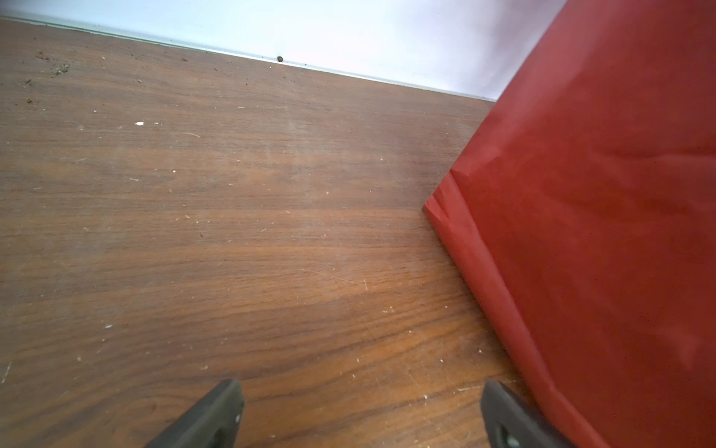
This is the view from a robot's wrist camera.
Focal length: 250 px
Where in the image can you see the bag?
(601, 232)
